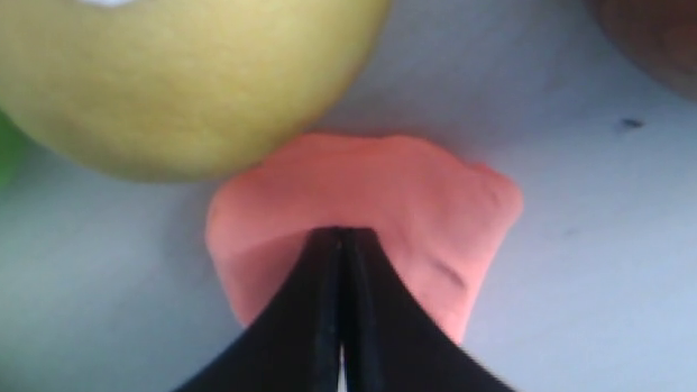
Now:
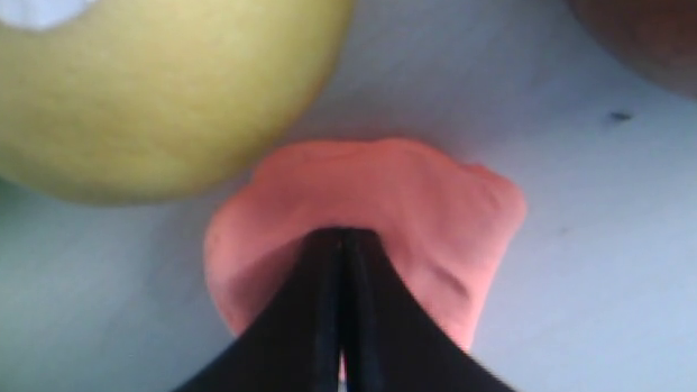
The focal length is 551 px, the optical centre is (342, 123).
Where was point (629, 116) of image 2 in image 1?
[641, 123]
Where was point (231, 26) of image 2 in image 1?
[285, 12]
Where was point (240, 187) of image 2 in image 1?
[259, 174]
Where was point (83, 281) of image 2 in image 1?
[100, 259]
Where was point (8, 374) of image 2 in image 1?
[19, 348]
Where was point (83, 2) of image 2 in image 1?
out of view
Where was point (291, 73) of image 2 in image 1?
[333, 61]
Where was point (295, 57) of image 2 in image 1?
[339, 46]
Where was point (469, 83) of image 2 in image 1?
[488, 84]
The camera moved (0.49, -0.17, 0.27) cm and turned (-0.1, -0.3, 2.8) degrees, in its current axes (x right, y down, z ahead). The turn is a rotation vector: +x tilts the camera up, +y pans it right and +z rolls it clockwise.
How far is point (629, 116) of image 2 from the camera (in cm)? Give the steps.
In image 1: (641, 123)
Lens distortion: small
With the camera's turn undone = (641, 123) rotated by (0.1, 0.3, -2.8) degrees = (644, 107)
Shift in x = 644 - 629 = 15 px
Pixels from centre = 644 - 342 = 302 px
Depth = (focal length · move right - pixels from centre · move ahead) / shift = (551 · 0.49 - 302 · 0.27) / 15 = (269.99 - 81.54) / 15 = 188.45 / 15 = 12.6 cm
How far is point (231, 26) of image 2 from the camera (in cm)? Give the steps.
In image 1: (285, 12)
Lens distortion: small
With the camera's turn undone = (285, 12) rotated by (0.1, 0.3, -2.8) degrees = (283, 14)
Shift in x = 283 - 231 = 52 px
Pixels from centre = 283 - 342 = -59 px
Depth = (focal length · move right - pixels from centre · move ahead) / shift = (551 · 0.49 - (-59) · 0.27) / 52 = (269.99 - (-15.93)) / 52 = 285.92 / 52 = 5.5 cm
